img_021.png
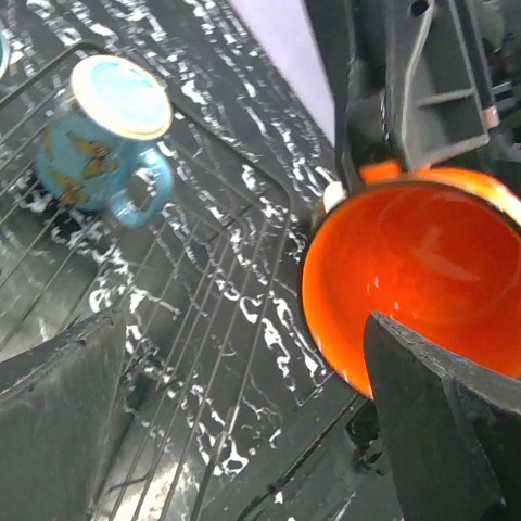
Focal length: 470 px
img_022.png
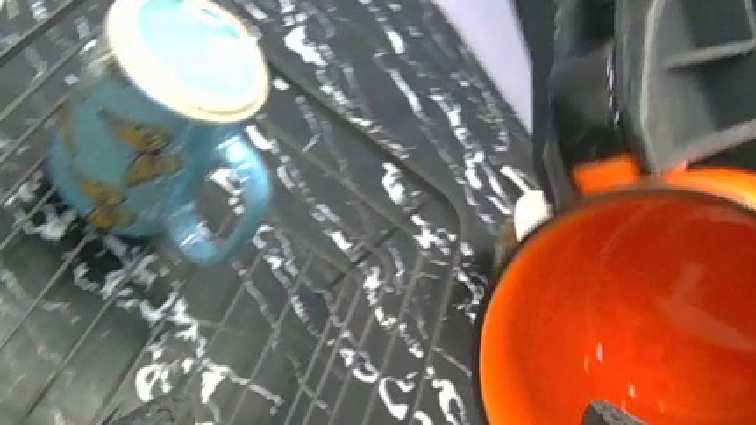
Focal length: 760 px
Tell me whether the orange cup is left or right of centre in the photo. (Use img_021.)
right
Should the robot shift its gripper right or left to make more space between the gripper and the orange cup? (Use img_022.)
left
